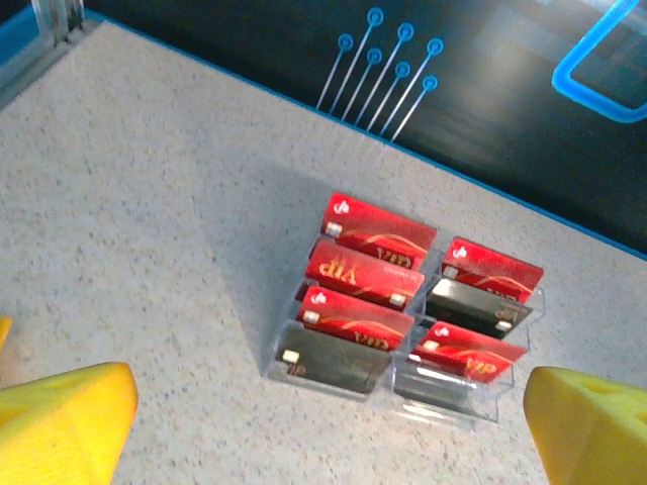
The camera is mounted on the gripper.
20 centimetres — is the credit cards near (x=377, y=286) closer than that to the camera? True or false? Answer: False.
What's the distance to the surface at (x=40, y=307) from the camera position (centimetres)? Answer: 27.8
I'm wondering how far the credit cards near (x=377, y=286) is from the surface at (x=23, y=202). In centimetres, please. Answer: 28.9
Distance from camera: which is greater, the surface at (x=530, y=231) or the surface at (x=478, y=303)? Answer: surface at (x=530, y=231)
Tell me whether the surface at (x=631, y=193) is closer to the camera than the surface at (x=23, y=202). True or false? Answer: False.
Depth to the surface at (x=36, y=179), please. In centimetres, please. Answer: 32.5
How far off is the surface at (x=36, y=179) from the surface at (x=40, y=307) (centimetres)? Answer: 11.6
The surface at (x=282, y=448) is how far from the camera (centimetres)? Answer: 28.6
